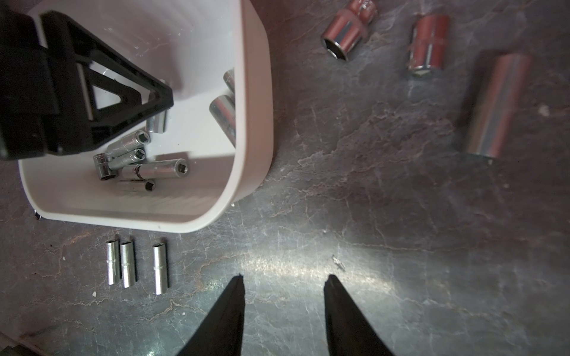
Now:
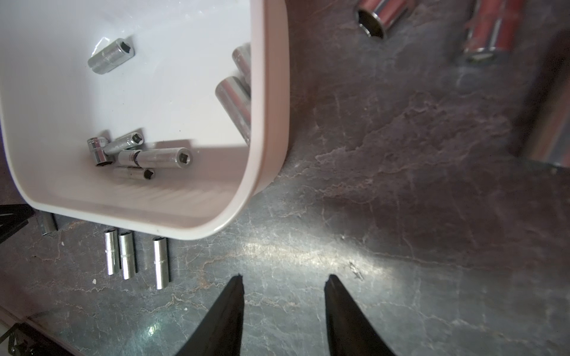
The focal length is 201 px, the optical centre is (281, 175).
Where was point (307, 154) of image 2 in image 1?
[291, 159]
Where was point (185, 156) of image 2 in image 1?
[183, 166]
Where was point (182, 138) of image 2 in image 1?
[180, 151]
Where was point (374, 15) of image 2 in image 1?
[335, 43]
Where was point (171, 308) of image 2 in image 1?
[170, 314]
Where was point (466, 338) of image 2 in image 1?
[436, 317]
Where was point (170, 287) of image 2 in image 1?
[169, 292]
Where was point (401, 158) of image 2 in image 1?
[369, 158]
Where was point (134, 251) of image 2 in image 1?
[134, 259]
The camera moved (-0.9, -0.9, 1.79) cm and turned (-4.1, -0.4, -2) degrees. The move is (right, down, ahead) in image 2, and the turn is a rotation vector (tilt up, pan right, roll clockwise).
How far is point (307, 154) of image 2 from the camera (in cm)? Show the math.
Match in image 1: (291, 159)
Lens distortion: small
With the camera's turn undone = (291, 159) rotated by (4.1, 0.4, 2) degrees = (293, 145)
Disparity in x = 293 − 307 = -14 px
Pixels from centre = 293 − 281 = 12 px
Depth = (focal length × move right − pixels from centre × move ahead) ÷ disparity = (201 × (-0.9) − 12 × 1.79) ÷ (-14) = (-180.9 − 21.48) ÷ (-14) = -202.38 ÷ (-14) = 14.5 cm
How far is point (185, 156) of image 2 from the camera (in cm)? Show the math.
Match in image 1: (183, 166)
Lens distortion: small
With the camera's turn undone = (183, 166) rotated by (4.1, 0.4, 2) degrees = (185, 148)
Disparity in y = 148 − 156 = -8 px, too small to triangulate
Estimated depth ≈ 17.0 cm
